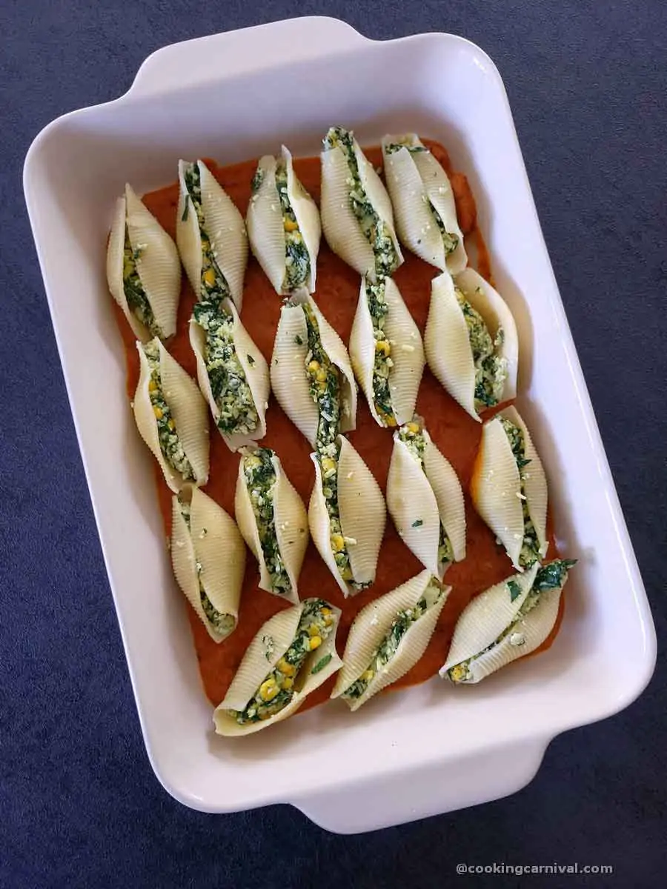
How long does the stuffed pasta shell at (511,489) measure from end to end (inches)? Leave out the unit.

2.6

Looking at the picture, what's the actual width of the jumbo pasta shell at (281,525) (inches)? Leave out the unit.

1.1

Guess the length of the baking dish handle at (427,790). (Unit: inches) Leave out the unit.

3.8

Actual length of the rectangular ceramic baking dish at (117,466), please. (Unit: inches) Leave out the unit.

13.2

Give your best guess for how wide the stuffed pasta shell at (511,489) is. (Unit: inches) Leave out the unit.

1.3

